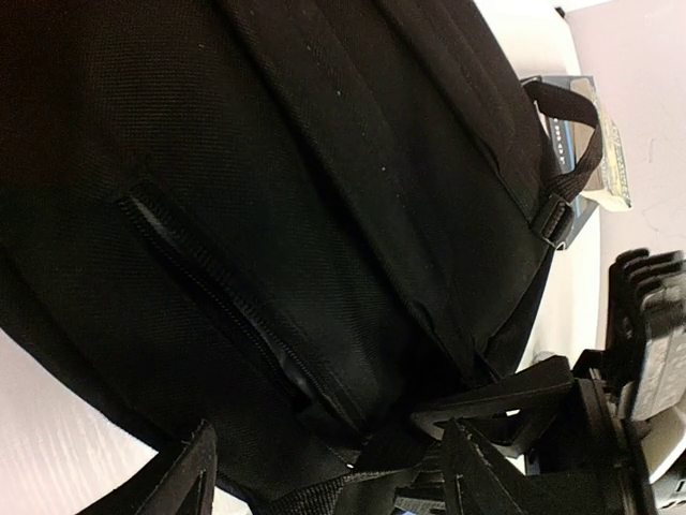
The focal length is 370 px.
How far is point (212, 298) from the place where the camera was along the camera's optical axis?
3.95 inches

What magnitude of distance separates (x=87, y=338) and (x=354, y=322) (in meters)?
0.089

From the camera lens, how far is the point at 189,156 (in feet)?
0.294

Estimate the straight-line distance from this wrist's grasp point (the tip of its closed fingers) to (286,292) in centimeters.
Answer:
4.5

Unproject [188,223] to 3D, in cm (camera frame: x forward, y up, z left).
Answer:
(9.1, 0.7, 3.9)

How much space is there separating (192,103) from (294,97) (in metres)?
0.031

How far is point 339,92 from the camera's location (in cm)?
11.6

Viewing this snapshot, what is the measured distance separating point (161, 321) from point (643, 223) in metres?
0.714

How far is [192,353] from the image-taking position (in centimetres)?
9.6

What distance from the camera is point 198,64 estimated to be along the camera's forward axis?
0.088 m

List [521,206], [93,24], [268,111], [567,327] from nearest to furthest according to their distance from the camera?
[93,24] < [268,111] < [521,206] < [567,327]

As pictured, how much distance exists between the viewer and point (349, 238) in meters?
0.126

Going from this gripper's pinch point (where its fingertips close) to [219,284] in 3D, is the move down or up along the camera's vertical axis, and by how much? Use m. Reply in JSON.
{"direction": "up", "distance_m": 0.042}

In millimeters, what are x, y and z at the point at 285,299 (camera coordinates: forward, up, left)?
(111, -15, 15)

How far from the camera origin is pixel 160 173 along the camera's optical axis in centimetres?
8.5

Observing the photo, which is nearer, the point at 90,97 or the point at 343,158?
the point at 90,97

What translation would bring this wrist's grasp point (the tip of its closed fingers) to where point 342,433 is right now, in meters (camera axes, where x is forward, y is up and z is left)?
(0.040, -0.021, -0.003)

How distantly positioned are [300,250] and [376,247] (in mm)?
29

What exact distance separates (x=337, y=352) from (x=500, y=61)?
19.7 cm

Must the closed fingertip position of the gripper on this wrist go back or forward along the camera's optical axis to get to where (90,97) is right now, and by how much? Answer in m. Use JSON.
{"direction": "back", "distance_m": 0.021}

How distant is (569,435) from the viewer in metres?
0.124

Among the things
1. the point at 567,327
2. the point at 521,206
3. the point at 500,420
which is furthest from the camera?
the point at 567,327

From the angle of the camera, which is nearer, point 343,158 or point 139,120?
point 139,120

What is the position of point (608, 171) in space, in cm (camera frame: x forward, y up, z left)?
(33.7, 9.3, -32.1)

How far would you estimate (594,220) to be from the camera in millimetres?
504

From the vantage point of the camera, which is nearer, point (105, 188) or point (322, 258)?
point (105, 188)

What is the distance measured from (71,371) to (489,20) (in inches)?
16.06
